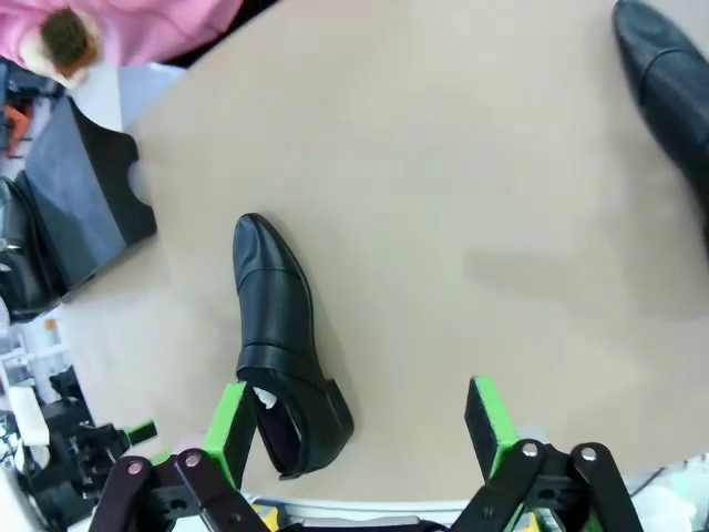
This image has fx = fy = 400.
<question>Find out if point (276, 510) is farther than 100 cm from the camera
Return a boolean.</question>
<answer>False</answer>
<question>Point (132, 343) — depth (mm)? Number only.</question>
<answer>601</answer>
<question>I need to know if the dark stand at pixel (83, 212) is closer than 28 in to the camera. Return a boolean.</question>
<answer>True</answer>
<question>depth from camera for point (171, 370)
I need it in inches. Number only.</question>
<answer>22.0</answer>
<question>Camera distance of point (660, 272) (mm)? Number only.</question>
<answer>270</answer>
